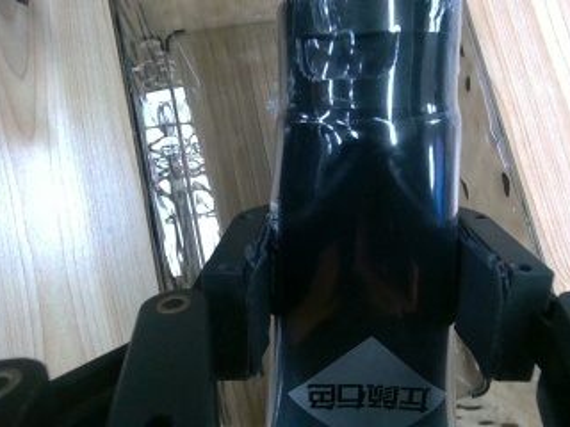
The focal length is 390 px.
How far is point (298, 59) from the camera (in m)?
0.082
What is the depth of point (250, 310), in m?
0.075
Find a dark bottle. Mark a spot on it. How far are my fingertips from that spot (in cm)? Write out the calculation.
Where the fingertips would meet: pixel (355, 242), depth: about 11.2 cm
Dark bottle: pixel (364, 203), depth: about 8.1 cm
Forward = object depth - fingertip depth = 8.1 - 11.2 = -3.1 cm
Right of the fingertips: about -0.1 cm
Down from the fingertips: about -1.0 cm
Distance = sqrt(forward^2 + right^2 + down^2) = sqrt((-3.1)^2 + (-0.1)^2 + (-1.0)^2) = 3.3 cm
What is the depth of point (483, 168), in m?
0.242
